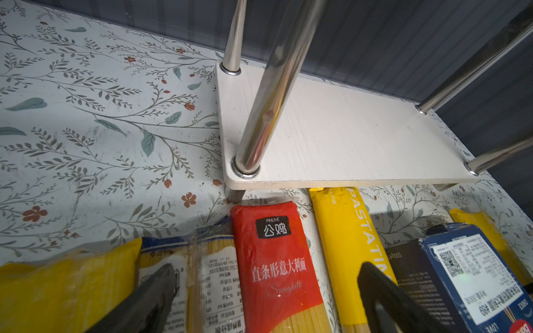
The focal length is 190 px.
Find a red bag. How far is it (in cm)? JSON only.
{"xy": [280, 289], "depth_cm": 17.3}
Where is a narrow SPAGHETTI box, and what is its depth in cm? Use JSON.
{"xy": [452, 272], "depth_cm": 19.5}
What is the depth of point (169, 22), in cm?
39.3
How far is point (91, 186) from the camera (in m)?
0.194
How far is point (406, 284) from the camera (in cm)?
21.3
